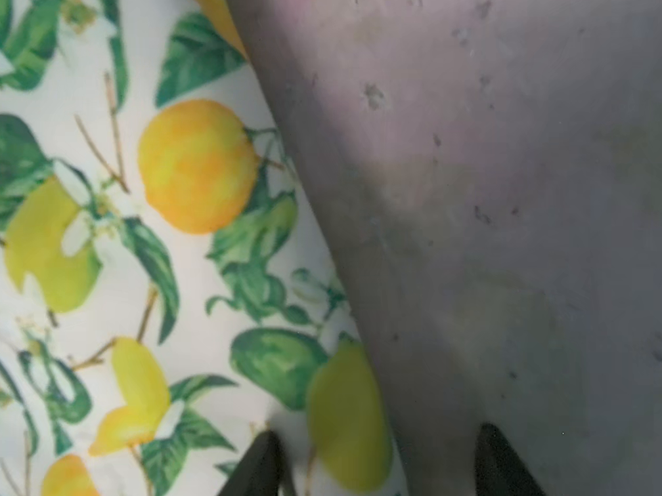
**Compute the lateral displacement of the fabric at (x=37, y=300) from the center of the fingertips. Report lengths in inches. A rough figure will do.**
3 inches to the left or so.

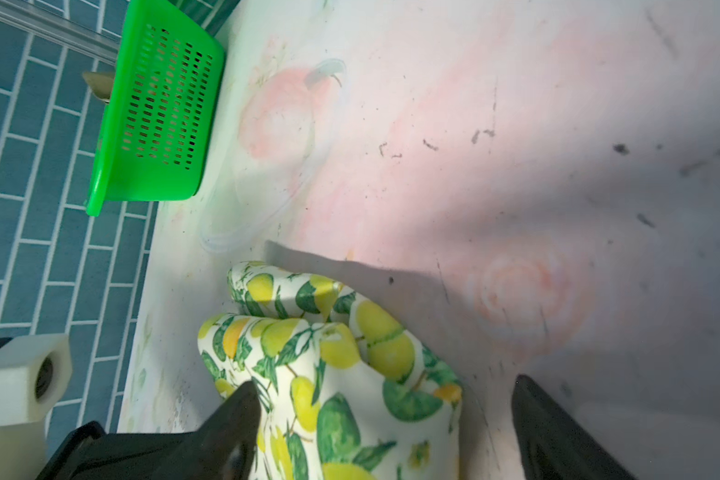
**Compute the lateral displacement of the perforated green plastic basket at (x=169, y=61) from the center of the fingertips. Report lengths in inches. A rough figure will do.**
9 inches to the left or so.

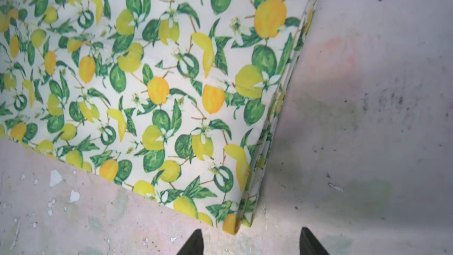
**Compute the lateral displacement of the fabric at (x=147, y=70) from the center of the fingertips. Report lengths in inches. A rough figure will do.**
3 inches to the left or so.

